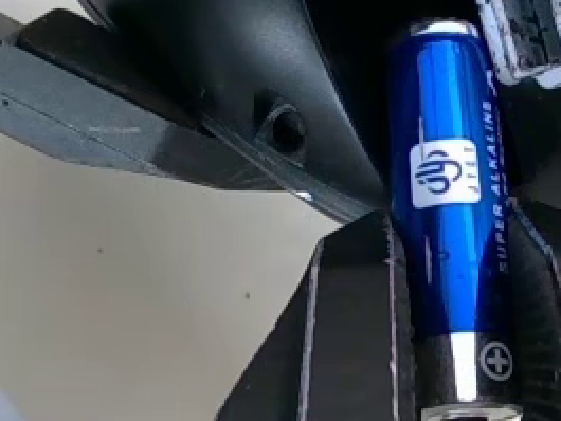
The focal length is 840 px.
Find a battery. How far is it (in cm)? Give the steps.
Position in the image: (449, 195)
Opposite edges: (396, 228), (504, 222)
Span in the image = √((504 - 396)² + (228 - 222)²) = 108 px
True span ≈ 1.2 cm
Depth = focal length × true span / span in the image = 840 × 1.2 / 108 = 9.3 cm
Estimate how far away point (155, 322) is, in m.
0.15
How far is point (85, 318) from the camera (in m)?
0.16
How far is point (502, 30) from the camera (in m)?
0.10
